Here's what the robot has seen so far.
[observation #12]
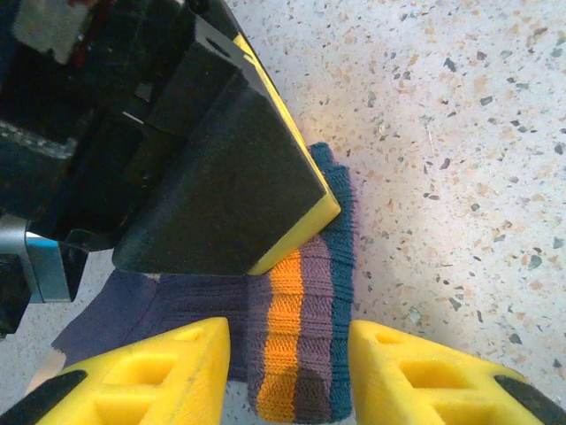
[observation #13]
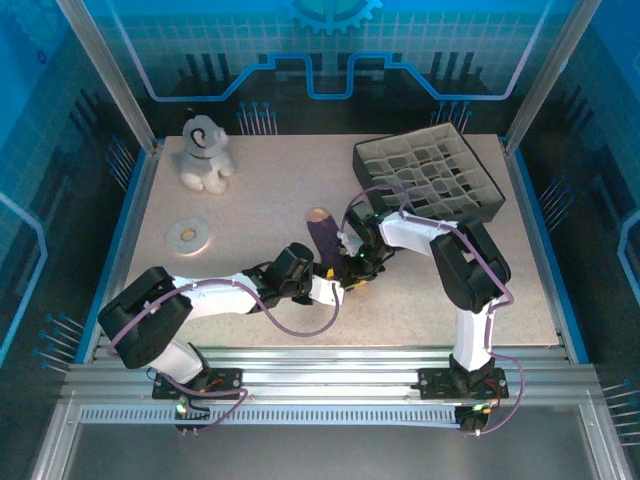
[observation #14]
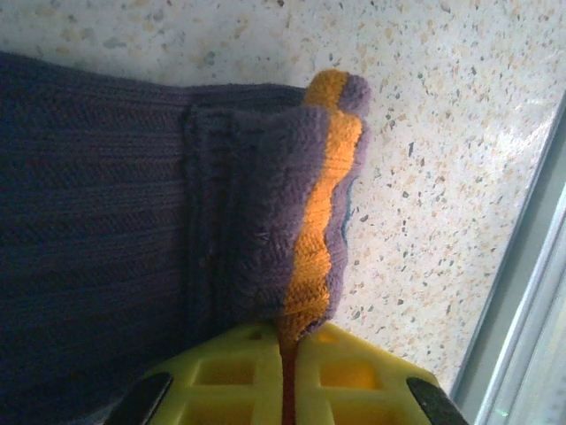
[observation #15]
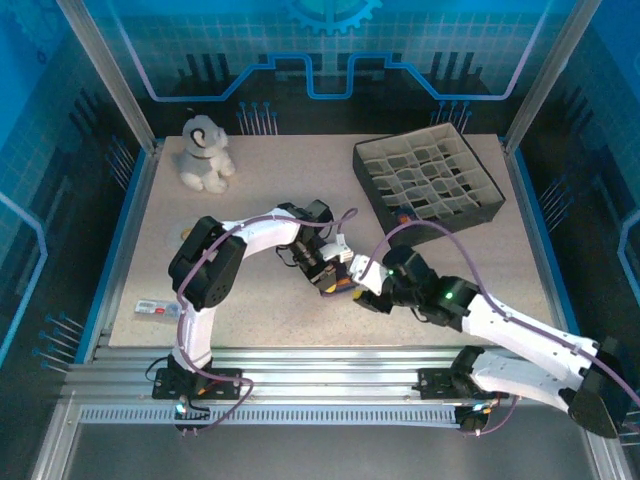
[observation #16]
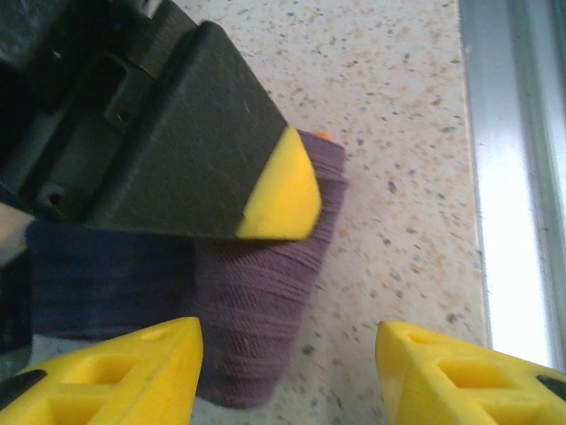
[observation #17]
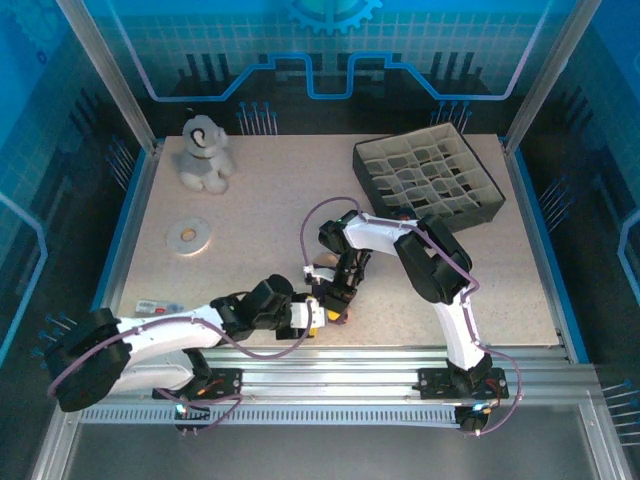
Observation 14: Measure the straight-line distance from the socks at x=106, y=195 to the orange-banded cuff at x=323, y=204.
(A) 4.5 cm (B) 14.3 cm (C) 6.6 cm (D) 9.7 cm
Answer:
(A)
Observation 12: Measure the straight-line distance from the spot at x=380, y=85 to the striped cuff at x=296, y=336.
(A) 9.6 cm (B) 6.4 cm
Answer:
(A)
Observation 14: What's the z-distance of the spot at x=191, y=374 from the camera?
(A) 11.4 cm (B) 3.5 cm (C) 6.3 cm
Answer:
(C)
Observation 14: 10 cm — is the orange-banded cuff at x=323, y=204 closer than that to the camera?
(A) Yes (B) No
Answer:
(A)
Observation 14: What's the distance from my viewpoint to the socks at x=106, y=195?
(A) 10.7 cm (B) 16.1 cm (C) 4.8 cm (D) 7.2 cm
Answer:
(D)
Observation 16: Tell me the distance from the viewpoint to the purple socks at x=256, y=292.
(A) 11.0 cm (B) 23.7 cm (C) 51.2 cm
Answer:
(A)
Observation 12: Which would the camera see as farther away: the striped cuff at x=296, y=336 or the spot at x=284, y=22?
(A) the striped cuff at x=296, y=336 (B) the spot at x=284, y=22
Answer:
(B)
